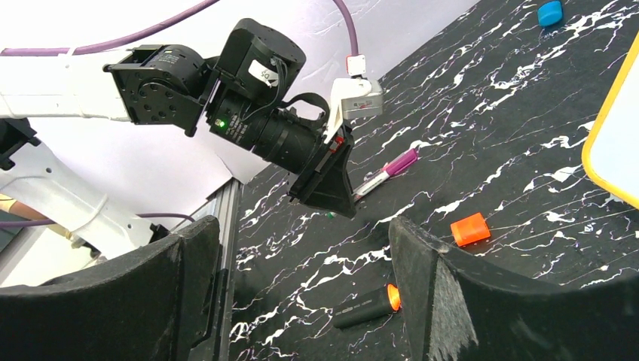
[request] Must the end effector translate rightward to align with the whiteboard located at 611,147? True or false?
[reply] true
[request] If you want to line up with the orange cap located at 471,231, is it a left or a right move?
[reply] right
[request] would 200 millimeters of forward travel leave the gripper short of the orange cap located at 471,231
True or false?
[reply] false
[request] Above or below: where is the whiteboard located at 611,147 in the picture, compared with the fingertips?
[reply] above
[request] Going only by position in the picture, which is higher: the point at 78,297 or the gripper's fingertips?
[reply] the gripper's fingertips
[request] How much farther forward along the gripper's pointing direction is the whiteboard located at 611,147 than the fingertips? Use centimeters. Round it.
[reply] 9 centimeters
